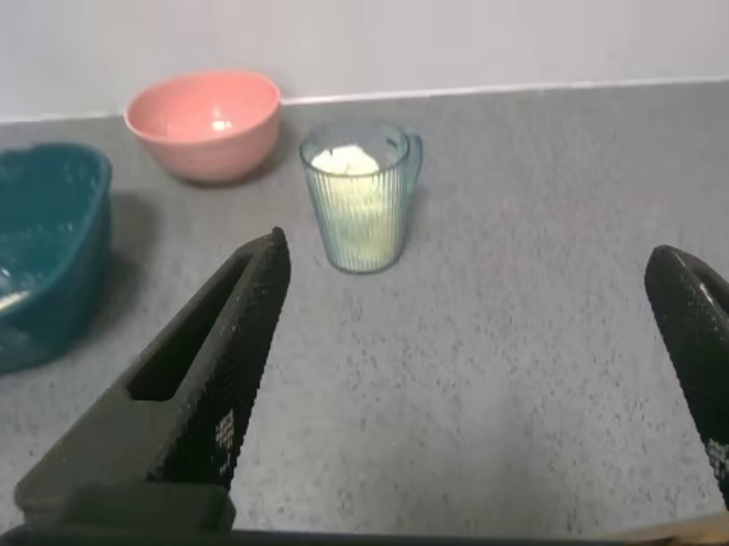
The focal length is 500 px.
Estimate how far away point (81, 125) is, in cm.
59.9
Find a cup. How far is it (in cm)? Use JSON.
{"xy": [354, 200], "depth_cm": 36.4}
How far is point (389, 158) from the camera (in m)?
0.418
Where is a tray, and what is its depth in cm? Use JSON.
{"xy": [49, 197], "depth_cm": 43.3}
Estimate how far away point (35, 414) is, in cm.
33.3
